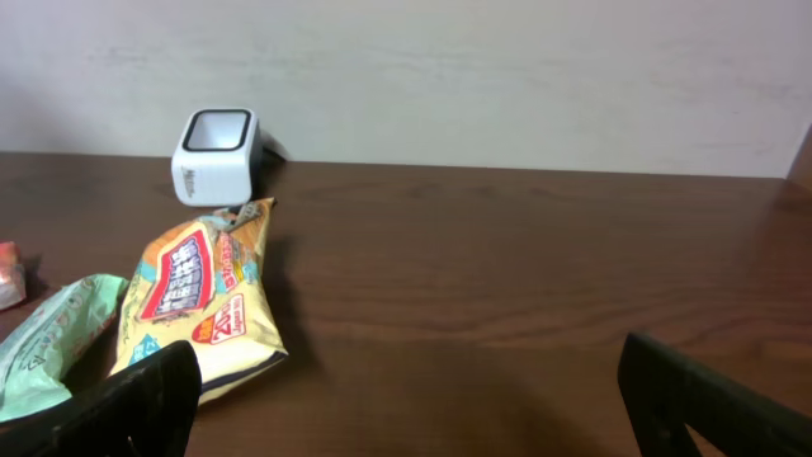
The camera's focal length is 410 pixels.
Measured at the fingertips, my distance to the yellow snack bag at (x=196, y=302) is 22.9 centimetres.
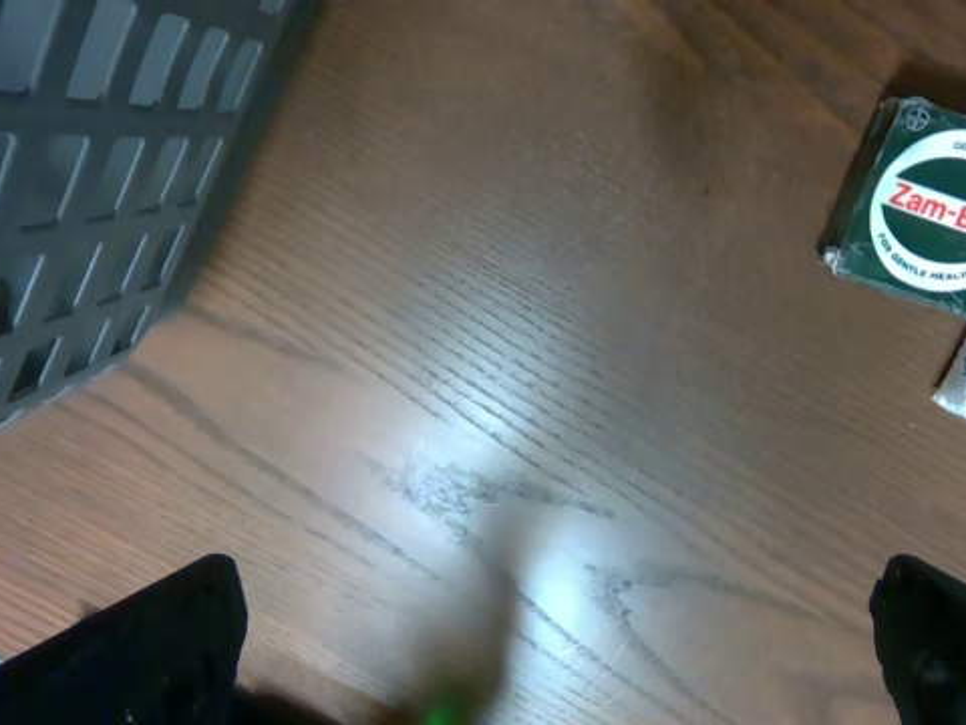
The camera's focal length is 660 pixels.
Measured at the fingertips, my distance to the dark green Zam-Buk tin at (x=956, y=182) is 21.6 centimetres.
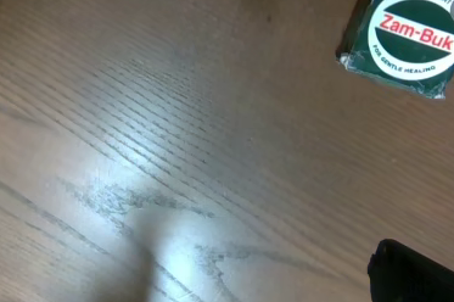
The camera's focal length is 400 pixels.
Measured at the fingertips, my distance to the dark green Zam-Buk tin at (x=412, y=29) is 21.1 centimetres.
